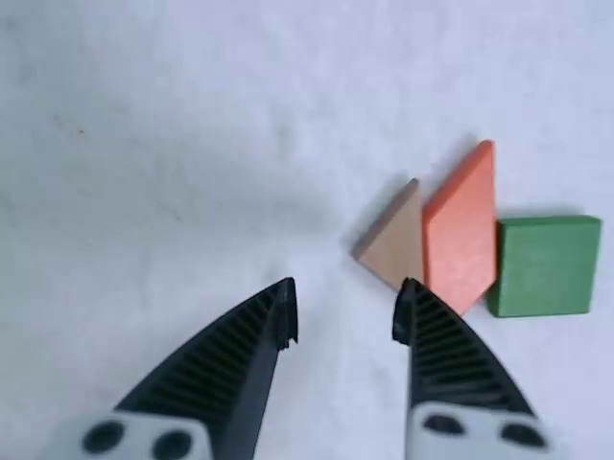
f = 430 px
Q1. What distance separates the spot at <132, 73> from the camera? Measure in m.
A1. Maybe 0.141 m.

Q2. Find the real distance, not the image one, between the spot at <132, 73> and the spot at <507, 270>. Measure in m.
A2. About 0.142 m.

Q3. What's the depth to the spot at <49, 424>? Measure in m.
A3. Approximately 0.167 m.

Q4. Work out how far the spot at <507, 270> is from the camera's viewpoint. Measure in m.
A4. It's roughly 0.150 m from the lens.

